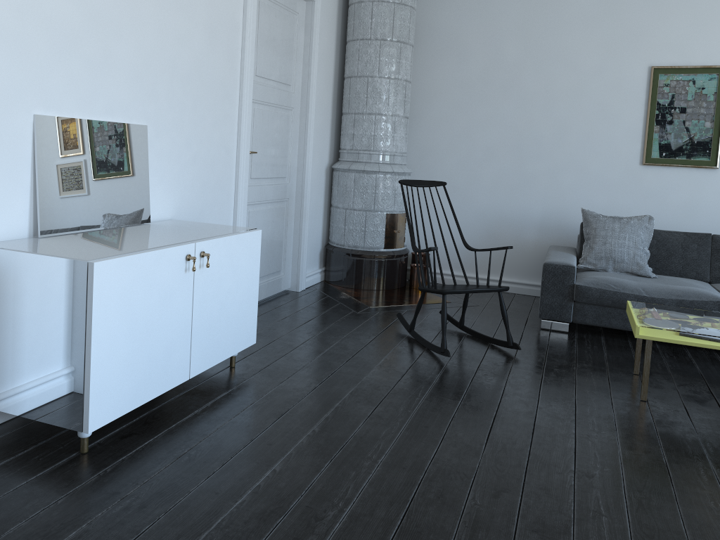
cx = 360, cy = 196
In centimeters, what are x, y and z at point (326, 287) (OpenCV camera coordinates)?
(-29, 79, 531)

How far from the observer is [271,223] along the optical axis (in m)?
4.70

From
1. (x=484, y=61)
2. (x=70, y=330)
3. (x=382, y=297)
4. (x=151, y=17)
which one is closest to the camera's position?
(x=70, y=330)

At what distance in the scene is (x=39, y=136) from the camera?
2.54 m

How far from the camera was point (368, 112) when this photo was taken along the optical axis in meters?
5.29

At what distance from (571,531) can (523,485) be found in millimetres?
312

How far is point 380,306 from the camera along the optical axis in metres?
4.76

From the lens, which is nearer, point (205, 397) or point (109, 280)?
point (109, 280)

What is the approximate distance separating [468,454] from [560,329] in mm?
2134

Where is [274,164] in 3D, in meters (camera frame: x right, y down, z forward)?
(-0.64, -0.24, 4.67)

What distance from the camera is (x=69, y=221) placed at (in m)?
2.68

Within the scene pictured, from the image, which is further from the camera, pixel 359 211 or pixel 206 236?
pixel 206 236

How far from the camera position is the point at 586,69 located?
17.3 ft

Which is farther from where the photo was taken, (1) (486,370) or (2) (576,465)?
(1) (486,370)

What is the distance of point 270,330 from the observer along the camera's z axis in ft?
13.0

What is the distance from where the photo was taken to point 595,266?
4.66 metres

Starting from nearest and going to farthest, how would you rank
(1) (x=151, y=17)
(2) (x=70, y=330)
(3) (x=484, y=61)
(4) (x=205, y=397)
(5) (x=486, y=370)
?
(2) (x=70, y=330)
(4) (x=205, y=397)
(1) (x=151, y=17)
(5) (x=486, y=370)
(3) (x=484, y=61)

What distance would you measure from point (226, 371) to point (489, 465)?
1.44 m

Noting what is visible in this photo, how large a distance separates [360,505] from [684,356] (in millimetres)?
2807

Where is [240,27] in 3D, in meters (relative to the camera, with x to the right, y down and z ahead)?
(-0.77, -1.08, 3.96)

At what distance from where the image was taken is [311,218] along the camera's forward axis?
5.27 metres

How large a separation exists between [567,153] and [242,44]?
296 centimetres

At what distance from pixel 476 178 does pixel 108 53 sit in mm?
3572
